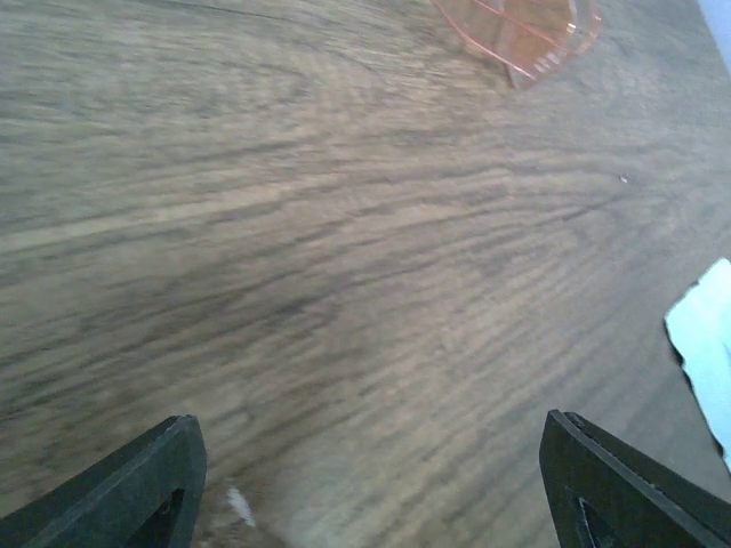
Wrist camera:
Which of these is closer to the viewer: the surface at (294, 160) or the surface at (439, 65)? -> the surface at (294, 160)
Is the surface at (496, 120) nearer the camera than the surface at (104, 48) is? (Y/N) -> N
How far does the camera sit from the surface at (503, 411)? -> 6.4 inches
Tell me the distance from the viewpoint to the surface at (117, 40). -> 4.7 inches
